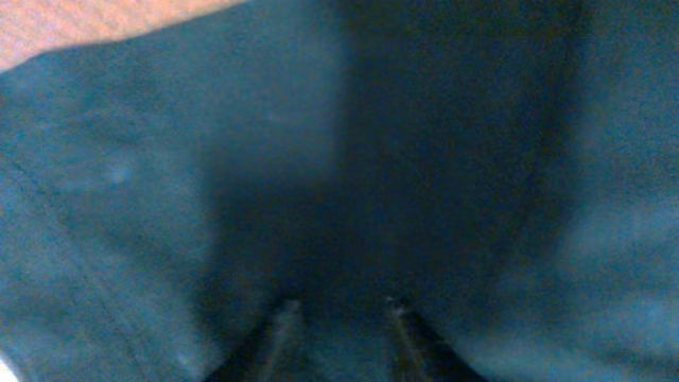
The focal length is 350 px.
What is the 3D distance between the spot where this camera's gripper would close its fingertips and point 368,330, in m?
0.015

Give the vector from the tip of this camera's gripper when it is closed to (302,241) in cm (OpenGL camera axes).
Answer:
(-1.0, 2.0, -0.2)

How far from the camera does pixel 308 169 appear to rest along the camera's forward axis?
9.5cm

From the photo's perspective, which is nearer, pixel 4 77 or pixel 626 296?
pixel 4 77

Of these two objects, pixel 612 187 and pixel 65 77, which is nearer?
pixel 65 77

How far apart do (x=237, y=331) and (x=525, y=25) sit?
120mm

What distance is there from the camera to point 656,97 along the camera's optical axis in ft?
0.336

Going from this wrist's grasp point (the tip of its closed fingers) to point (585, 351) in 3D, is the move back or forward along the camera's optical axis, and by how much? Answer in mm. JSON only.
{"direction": "forward", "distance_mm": 19}

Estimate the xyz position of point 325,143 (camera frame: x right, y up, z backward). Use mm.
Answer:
(-5, 13, -95)

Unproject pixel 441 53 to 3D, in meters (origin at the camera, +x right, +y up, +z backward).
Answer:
(0.027, 0.038, -0.095)

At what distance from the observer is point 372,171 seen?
9.7cm

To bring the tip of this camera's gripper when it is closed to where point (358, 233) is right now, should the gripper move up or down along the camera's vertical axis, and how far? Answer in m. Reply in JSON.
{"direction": "up", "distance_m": 0.022}

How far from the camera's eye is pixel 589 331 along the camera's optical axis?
113 mm

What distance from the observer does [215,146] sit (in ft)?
0.302

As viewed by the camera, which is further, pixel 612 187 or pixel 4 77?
pixel 612 187

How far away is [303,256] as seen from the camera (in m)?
0.098

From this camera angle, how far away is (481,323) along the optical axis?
0.109 m

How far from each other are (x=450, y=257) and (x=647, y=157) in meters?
0.069

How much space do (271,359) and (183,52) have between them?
7.6 cm

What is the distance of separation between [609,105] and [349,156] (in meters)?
0.081

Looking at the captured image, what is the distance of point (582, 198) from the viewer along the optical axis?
10.7 cm

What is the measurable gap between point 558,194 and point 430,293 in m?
0.050

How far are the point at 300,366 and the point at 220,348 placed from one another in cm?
2.4

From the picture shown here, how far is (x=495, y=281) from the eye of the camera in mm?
108

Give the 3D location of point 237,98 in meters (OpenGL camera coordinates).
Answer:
(-0.028, 0.025, -0.091)
